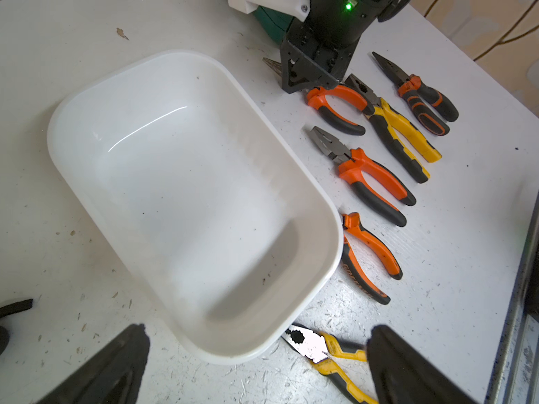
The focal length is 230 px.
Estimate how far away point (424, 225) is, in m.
0.311
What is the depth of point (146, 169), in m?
0.246
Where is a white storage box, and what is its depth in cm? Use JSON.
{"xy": [179, 178], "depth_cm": 25.2}
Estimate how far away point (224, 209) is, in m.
0.255
